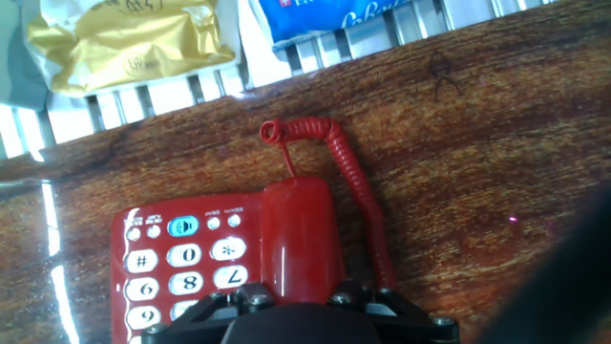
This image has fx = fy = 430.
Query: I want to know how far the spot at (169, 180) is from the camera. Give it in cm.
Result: Around 33.0 cm.
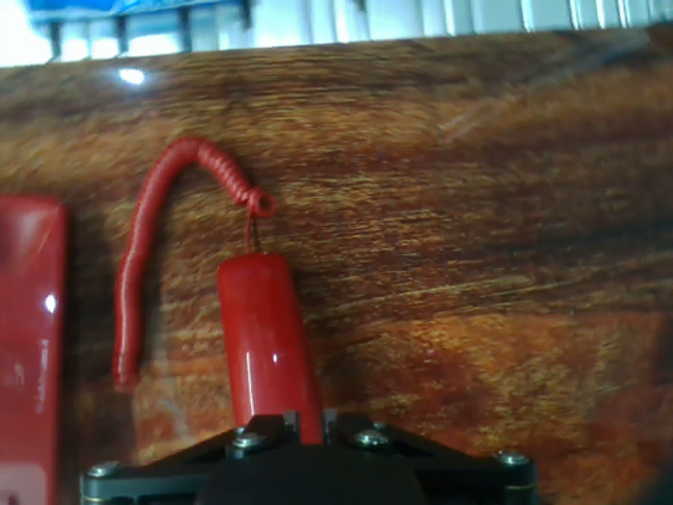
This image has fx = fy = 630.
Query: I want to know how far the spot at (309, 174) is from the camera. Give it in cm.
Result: Around 41.5 cm.
